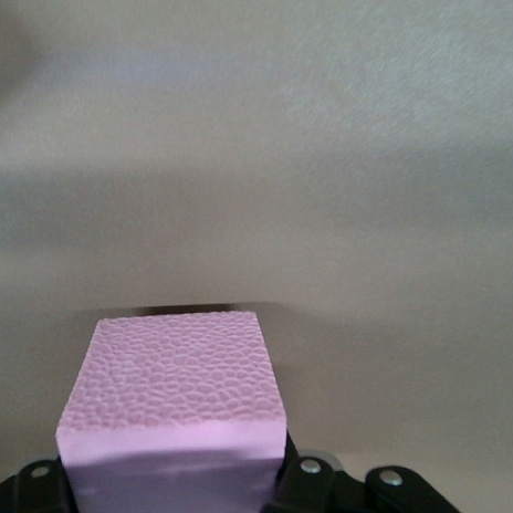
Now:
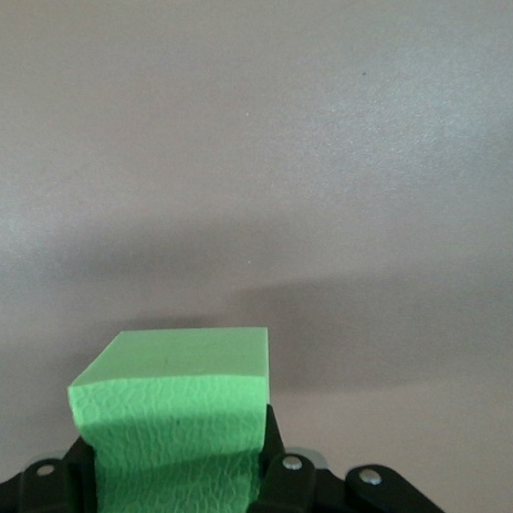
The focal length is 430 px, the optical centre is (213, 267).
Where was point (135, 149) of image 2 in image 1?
out of view
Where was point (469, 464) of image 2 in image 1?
out of view
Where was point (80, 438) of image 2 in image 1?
on the gripper
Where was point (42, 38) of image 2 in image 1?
out of view
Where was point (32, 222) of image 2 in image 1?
out of view
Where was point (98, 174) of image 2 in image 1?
out of view
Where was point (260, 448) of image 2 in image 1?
on the gripper
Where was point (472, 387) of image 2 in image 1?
out of view
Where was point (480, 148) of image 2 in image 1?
out of view
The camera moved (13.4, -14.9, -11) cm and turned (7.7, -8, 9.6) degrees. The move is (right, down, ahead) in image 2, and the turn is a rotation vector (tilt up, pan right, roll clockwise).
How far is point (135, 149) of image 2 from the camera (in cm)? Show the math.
In image 1: out of view, so can't triangulate
Estimated depth ≈ 23.3 cm
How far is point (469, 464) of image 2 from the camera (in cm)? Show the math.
In image 1: out of view, so can't triangulate
Estimated depth ≈ 24.0 cm
